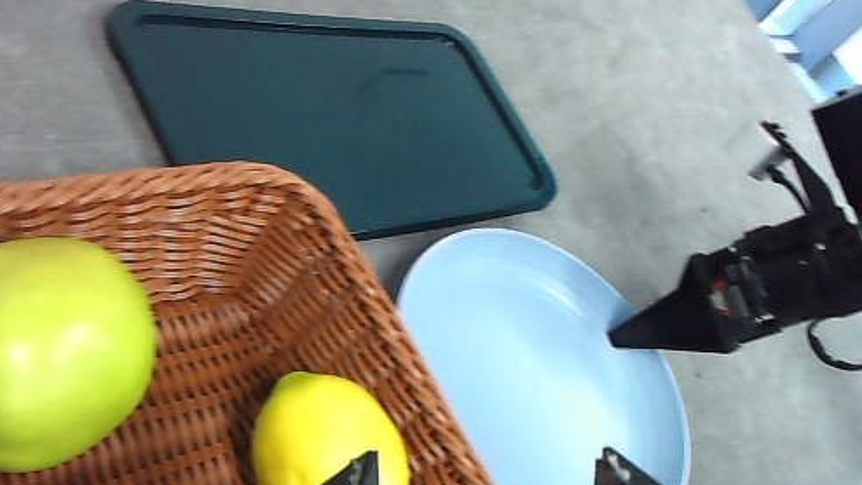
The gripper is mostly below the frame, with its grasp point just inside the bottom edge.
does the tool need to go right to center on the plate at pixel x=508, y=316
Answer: Yes.
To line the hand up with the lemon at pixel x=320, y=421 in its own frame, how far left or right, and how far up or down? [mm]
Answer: left: 66, then down: 75
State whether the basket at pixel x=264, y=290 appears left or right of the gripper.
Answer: left
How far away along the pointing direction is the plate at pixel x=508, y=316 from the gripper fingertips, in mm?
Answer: 344
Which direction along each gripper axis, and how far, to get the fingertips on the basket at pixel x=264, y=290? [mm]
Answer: left: 107, then down: 48, then forward: 242
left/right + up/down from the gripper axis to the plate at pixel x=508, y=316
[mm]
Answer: right: 12, then down: 99
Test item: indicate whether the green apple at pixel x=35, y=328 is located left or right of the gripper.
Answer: left
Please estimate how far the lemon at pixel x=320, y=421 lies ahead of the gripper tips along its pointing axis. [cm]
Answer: 16.1
